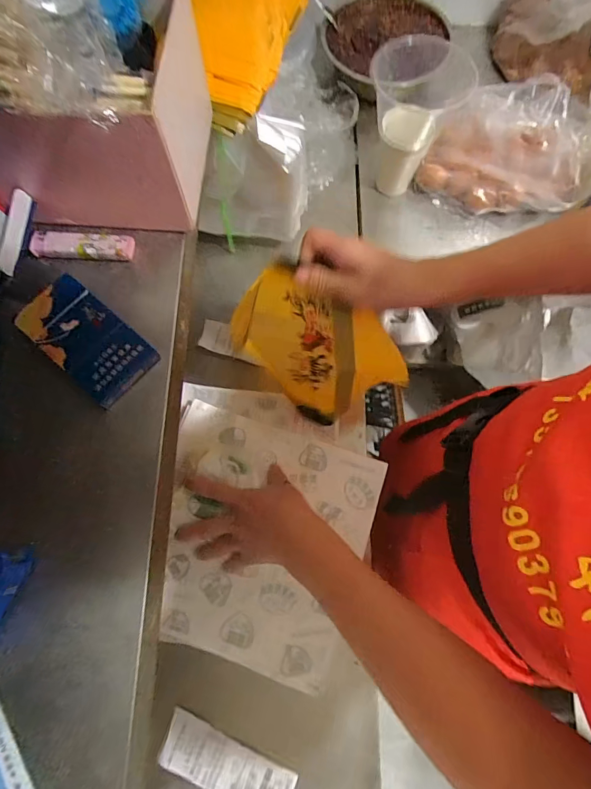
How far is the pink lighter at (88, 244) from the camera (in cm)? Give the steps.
Endpoints: (29, 244), (135, 248)
Actual size ≈ 8.5 cm
Size in the image = √((135 − 29)² + (248 − 244)²) = 106 px
Focal length ≈ 400 px
Depth = focal length × actual size / size in the image = 400 × 8.5 / 106 = 32.1 cm
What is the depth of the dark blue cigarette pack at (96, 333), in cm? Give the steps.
Endpoints: (38, 294), (134, 384)
Actual size ≈ 9.8 cm
Size in the image = √((134 − 38)² + (384 − 294)²) = 132 px
Depth = focal length × actual size / size in the image = 400 × 9.8 / 132 = 29.7 cm
